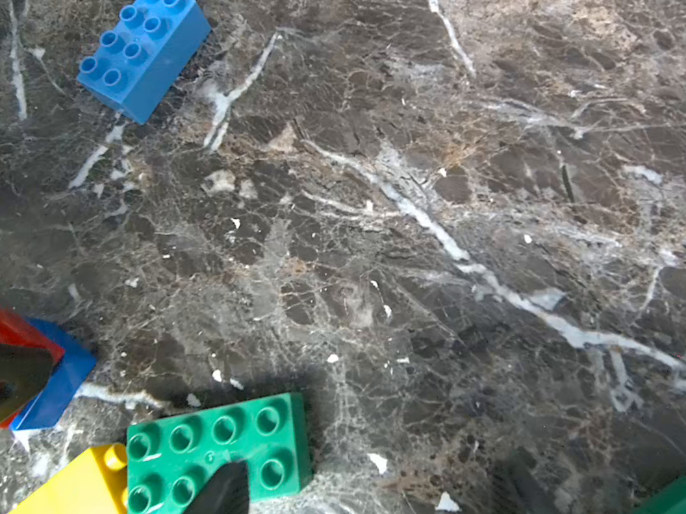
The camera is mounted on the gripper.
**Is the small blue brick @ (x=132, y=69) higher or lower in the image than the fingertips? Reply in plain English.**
The small blue brick @ (x=132, y=69) is higher in the image.

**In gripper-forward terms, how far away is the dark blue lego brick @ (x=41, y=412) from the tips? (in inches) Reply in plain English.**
Approx. 2.5 inches.

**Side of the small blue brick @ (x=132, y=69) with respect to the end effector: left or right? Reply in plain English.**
Left.

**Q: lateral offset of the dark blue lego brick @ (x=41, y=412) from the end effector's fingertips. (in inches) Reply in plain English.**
About 5.1 inches left, I think.

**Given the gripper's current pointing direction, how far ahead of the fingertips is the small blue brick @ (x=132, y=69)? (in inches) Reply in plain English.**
6.4 inches or so.

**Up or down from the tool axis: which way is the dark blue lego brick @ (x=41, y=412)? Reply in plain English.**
Move the gripper down.

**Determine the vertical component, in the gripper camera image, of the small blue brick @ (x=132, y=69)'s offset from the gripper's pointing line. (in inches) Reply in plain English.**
It's 2.3 inches up.

